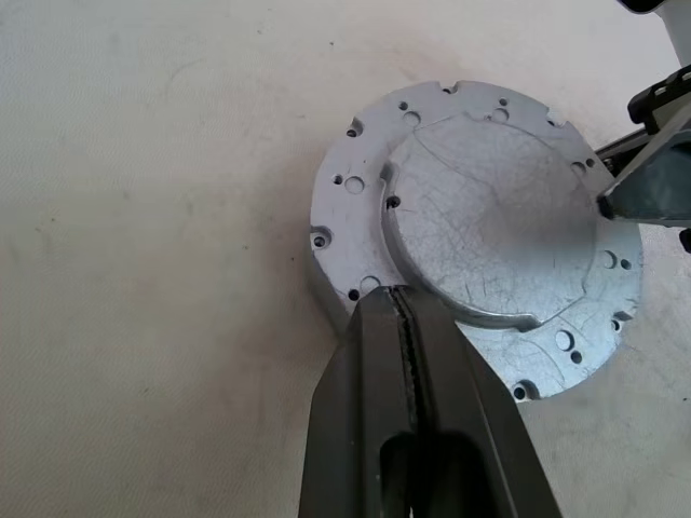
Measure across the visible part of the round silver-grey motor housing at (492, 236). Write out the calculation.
Actual span ≈ 9.7 cm
Edge pixels: (320, 169), (639, 293)
Span in pixels = √((639 - 320)² + (293 - 169)²) = 342 px
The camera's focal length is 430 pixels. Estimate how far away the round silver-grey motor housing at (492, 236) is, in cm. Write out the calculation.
Depth = focal length · actual span / span in pixels = 430 · 9.7 / 342 = 12.2 cm
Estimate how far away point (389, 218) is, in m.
0.110
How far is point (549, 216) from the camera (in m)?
0.123
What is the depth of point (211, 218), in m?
0.132
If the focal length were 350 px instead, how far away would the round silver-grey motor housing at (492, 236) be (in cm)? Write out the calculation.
Depth = focal length · actual span / span in pixels = 350 · 9.7 / 342 = 9.9 cm
